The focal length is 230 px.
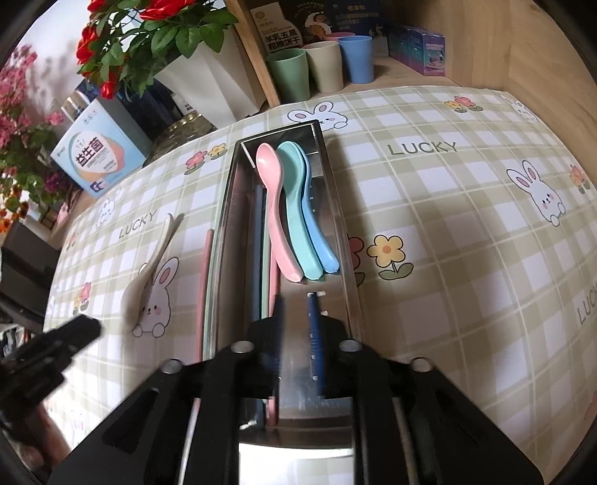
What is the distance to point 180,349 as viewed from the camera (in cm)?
18.0

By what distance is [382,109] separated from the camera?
275mm

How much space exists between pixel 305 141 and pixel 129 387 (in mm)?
338

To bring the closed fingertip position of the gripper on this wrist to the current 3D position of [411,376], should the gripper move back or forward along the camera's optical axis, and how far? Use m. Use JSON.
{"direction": "back", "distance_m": 0.068}

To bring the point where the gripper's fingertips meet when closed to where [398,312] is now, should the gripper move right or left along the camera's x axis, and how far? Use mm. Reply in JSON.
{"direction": "right", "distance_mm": 74}

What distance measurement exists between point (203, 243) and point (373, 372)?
21.3 cm

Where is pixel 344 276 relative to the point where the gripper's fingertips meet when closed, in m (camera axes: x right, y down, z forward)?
(0.028, -0.020, 0.004)

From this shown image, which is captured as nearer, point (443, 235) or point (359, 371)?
point (359, 371)

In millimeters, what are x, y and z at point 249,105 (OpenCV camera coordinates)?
(-84, -268, 370)

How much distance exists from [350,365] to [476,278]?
0.144 metres

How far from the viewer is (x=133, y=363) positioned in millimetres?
183

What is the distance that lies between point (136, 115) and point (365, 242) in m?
0.662

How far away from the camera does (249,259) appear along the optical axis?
0.198 meters

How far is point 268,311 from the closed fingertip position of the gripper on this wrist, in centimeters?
5.2

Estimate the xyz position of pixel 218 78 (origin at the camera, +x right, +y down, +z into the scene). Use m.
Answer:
(-0.125, -0.280, 0.292)

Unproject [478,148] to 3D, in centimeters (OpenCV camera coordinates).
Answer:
(22.9, -12.3, 19.9)

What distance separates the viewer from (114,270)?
26.6 centimetres

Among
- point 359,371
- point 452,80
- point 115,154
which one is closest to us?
point 359,371

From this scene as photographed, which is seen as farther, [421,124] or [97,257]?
[97,257]

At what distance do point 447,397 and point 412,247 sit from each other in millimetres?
140

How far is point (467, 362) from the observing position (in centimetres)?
11.4

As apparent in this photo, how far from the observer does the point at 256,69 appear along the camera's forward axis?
278 mm

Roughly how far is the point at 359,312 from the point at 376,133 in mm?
228

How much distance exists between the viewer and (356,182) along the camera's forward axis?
0.217 m

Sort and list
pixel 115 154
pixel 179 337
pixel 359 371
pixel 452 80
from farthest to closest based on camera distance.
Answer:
pixel 115 154
pixel 452 80
pixel 179 337
pixel 359 371

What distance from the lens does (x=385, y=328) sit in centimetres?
14.7
